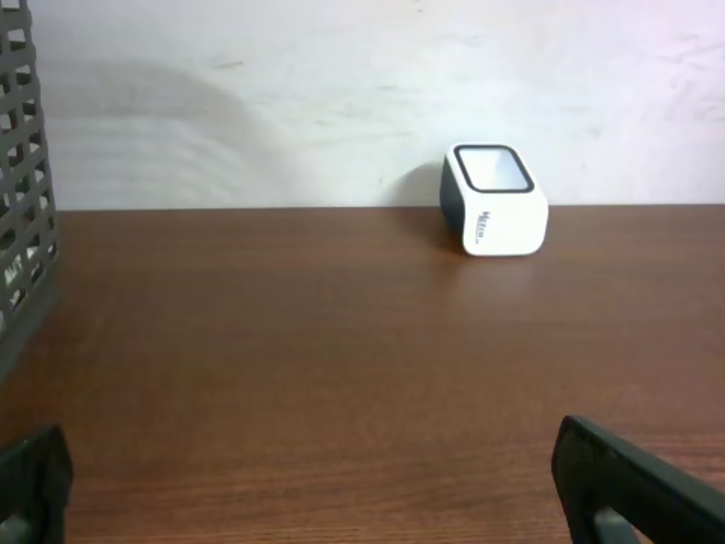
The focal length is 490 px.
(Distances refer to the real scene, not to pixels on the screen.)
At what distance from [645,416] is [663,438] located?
0.020 metres

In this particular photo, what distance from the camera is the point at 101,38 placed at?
0.497 meters

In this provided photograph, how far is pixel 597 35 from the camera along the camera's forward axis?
0.582 metres

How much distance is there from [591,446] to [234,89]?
0.550 meters

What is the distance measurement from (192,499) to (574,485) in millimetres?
238

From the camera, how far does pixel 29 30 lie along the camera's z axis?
0.295 meters

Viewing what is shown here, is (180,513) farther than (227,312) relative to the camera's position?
No

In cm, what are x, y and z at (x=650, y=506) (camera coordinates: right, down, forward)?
(3.9, 3.2, 7.1)

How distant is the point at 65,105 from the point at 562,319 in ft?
1.859

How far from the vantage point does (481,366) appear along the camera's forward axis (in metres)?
0.386

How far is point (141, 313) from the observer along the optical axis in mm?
409

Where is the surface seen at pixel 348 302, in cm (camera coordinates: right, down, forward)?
(-1.4, 2.8, 45.0)

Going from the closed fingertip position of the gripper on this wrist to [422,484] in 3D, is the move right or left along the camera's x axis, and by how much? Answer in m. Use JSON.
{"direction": "right", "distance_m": 0.044}

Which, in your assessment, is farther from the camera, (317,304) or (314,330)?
(317,304)

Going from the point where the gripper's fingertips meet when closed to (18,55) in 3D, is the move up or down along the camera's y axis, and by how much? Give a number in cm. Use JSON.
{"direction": "up", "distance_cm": 16.9}

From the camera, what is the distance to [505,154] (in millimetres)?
577

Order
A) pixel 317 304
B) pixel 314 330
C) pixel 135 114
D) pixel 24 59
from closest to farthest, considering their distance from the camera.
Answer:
pixel 24 59 < pixel 314 330 < pixel 317 304 < pixel 135 114

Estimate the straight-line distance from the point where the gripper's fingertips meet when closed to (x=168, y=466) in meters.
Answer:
0.230

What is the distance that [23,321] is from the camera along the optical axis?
0.323 m

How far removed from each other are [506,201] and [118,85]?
44.1 cm

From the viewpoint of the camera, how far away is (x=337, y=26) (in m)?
0.532

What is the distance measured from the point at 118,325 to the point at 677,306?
1.660 feet

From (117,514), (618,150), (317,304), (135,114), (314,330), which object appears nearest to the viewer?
(117,514)

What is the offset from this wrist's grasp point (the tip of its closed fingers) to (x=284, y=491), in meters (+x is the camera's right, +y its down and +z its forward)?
(-0.035, 0.091, 0.181)

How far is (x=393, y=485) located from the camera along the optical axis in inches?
11.30

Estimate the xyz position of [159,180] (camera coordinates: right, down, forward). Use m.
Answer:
(-0.251, -0.113, 0.585)

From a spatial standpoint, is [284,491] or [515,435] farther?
[515,435]
